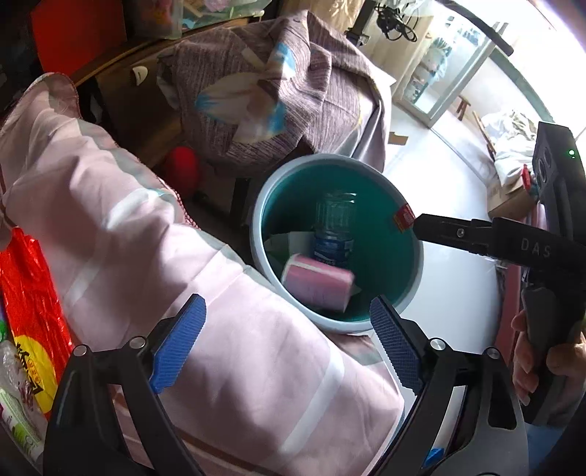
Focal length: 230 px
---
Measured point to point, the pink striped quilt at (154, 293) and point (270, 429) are 118 millimeters apart.
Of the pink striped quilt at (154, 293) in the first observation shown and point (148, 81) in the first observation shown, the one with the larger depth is point (148, 81) in the first observation shown.
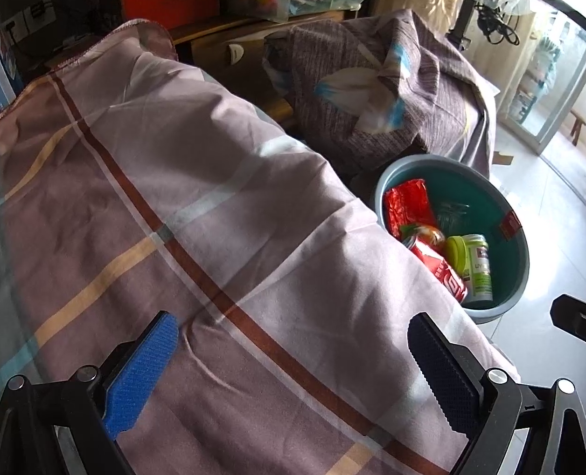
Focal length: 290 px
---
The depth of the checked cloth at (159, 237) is 199 millimeters.
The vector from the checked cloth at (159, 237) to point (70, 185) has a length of 135 millimeters.
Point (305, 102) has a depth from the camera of 383 millimeters.
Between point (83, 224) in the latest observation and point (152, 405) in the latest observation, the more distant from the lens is point (83, 224) in the latest observation.
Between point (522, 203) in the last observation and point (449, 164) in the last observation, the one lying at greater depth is point (522, 203) in the last observation.
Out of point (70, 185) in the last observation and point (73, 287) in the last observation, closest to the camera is point (73, 287) in the last observation.
